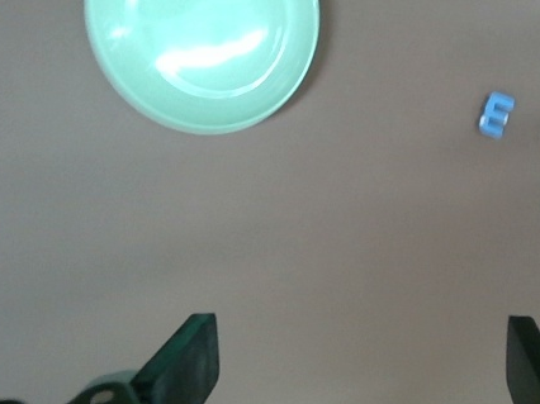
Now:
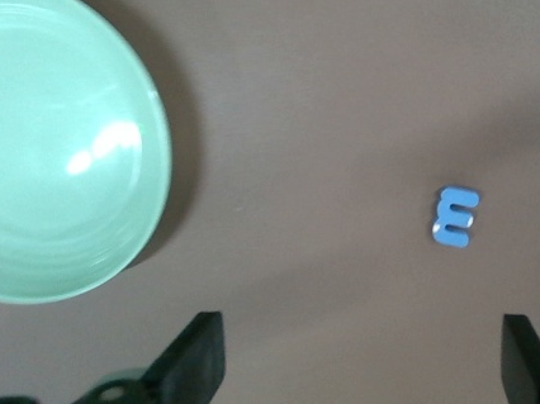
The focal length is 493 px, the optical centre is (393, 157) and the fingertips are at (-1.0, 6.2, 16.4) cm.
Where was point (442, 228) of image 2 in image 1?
[486, 122]
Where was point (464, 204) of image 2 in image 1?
[504, 107]
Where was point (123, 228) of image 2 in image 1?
[281, 76]
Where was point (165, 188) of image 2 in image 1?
[314, 48]
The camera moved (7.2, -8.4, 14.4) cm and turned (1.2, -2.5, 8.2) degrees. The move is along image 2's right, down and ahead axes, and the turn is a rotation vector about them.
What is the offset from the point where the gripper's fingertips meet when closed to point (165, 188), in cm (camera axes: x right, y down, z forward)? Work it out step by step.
Same point in image 1: (314, 48)
Lens distortion: small
Corrected for the turn = (314, 48) rotated by (-1.2, 2.5, -8.2) degrees = (322, 70)
Shift in x = 322 − 165 = 157 px
Pixels from centre = 322 − 393 = -71 px
Depth = (focal length × move right − pixels from centre × move ahead) ÷ shift = (493 × 7.2 − (-71) × 14.4) ÷ 157 = (3549.6 − (-1022.4)) ÷ 157 = 4572 ÷ 157 = 29.1 cm
Right of the camera = (x − centre x) × depth ÷ focal length = (165 − 393) × 29.1 ÷ 493 = -13.5 cm
Down from the camera = (y − centre y) × depth ÷ focal length = (188 − 157) × 29.1 ÷ 493 = 1.8 cm
From the fingertips = (right, down, depth) − fingertips = (-13.5, 1.8, 29.1) − (-1.0, 6.2, 16.4) = (-12.5, -4.4, 12.7) cm
Between the fingers? no
